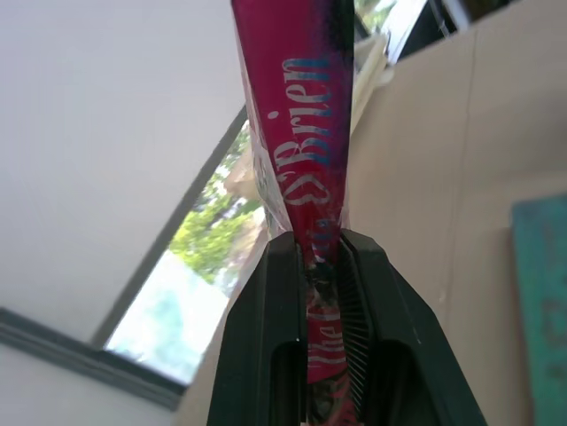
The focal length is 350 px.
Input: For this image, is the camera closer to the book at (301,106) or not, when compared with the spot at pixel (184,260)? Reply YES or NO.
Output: YES
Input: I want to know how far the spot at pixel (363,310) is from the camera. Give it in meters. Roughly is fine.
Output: Around 0.07 m
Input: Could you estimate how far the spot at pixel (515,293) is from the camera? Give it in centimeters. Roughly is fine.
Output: Around 30 cm
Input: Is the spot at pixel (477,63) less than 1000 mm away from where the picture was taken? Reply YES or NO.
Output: YES
